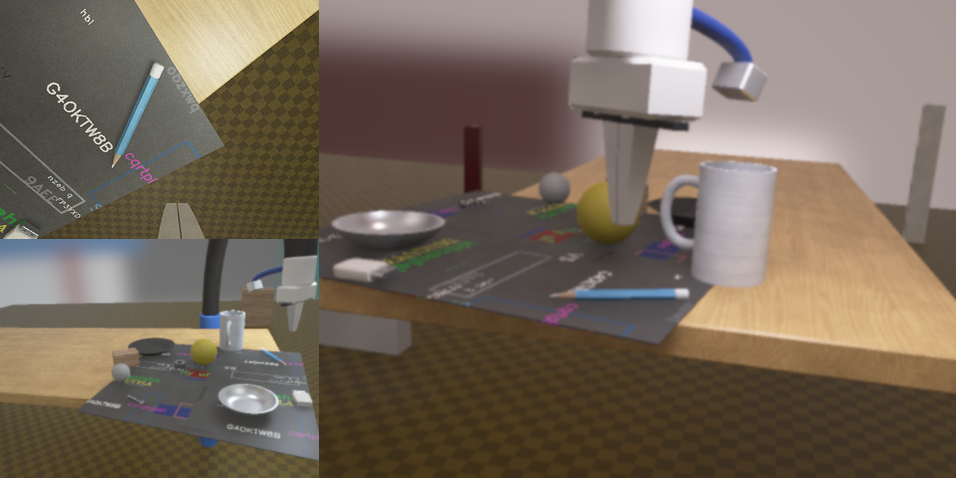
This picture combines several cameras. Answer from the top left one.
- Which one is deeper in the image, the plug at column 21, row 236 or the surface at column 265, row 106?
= surface at column 265, row 106
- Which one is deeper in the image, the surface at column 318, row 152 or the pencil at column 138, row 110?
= surface at column 318, row 152
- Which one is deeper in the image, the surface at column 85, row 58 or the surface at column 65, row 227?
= surface at column 65, row 227
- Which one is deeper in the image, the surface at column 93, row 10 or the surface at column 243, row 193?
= surface at column 243, row 193
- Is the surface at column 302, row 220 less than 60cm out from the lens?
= no
